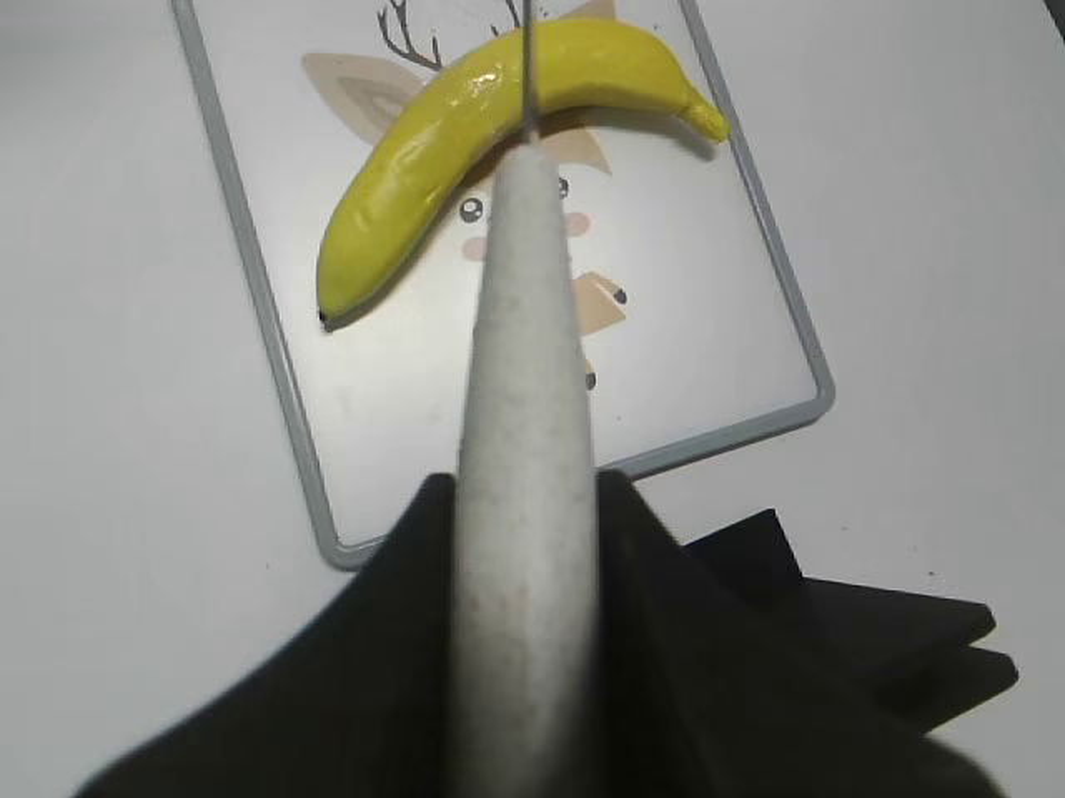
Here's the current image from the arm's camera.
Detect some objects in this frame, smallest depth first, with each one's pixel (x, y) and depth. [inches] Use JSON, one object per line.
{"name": "yellow banana", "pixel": [471, 105], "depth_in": 12.3}
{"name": "white tray", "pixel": [701, 339], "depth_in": 13.6}

